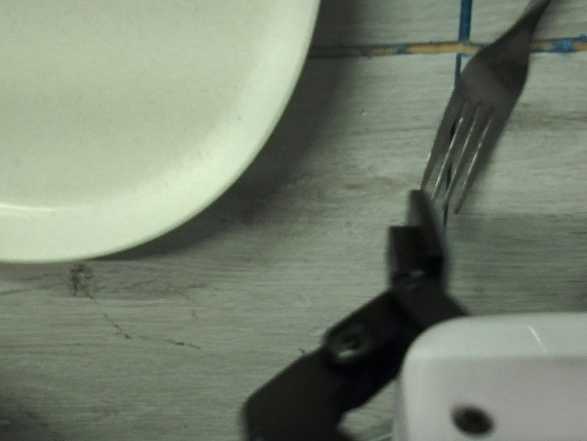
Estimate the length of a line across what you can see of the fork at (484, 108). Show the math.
Actual size ≈ 2.5 cm
Edge pixels: (452, 93), (507, 119)
Size in pixels = √((507 - 452)² + (119 - 93)²) = 61 px
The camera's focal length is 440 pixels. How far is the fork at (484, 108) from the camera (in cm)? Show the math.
Distance from the camera = focal length × actual size / size in pixels = 440 × 2.5 / 61 = 18.0 cm
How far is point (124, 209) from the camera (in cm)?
18.6
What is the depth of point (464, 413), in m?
0.068
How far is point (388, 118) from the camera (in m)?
0.175
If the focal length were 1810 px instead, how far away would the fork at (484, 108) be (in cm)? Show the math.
Distance from the camera = focal length × actual size / size in pixels = 1810 × 2.5 / 61 = 74.2 cm
